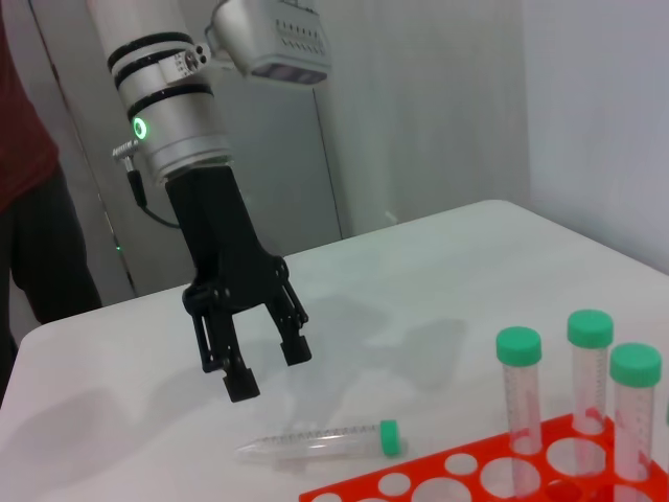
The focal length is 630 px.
<question>When you look at this photo, can you tell me which of the two, the spot at pixel <516, 175> or the spot at pixel <531, 428>, is positioned farther away from the camera that took it?</question>
<answer>spot at pixel <516, 175></answer>
<question>When you look at this photo, can you tell me which of the two, the spot at pixel <174, 396> or the spot at pixel <277, 313>, is positioned farther away from the camera that took it?</question>
<answer>spot at pixel <174, 396></answer>
<question>When you look at this photo, can you tell me which of the two, the spot at pixel <571, 468> or the spot at pixel <539, 233>, is positioned farther away from the camera that took it?</question>
<answer>spot at pixel <539, 233></answer>
<question>What's the straight distance from the spot at pixel <277, 313> over to the spot at pixel <524, 21> in m? Digits only.</question>
<answer>0.481</answer>
<question>How much distance separates the camera from the spot at pixel <524, 21> in m? Digits only.</question>
<answer>0.723</answer>
